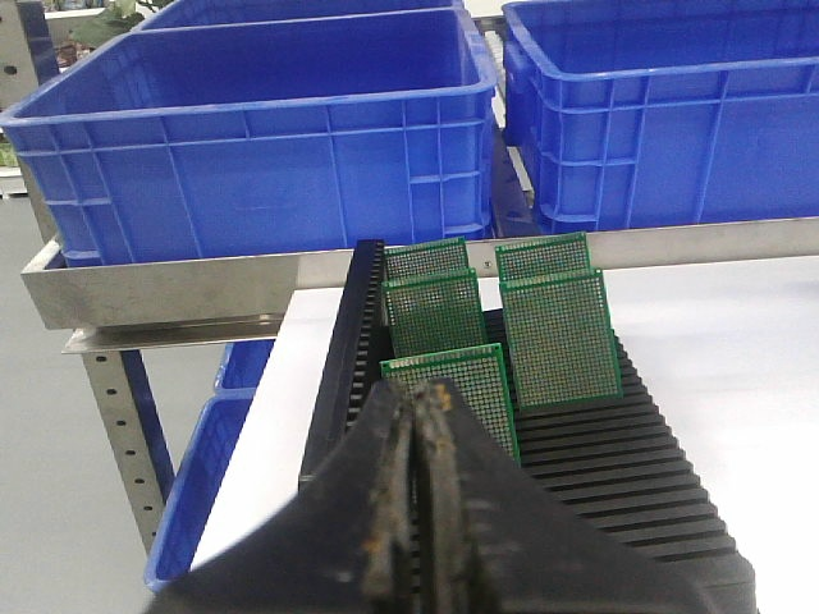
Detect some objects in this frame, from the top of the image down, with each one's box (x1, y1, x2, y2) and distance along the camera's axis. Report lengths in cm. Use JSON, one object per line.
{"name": "blue plastic bin", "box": [504, 0, 819, 232], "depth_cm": 52.9}
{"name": "metal shelf frame", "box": [0, 0, 819, 550], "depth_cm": 62.2}
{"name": "metal shelf frame", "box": [0, 0, 59, 240], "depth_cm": 65.2}
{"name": "blue plastic bin", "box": [0, 10, 495, 265], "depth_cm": 53.6}
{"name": "black slotted rack", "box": [302, 243, 756, 614], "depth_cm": 31.6}
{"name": "blue plastic bin", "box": [143, 397, 252, 591], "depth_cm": 91.5}

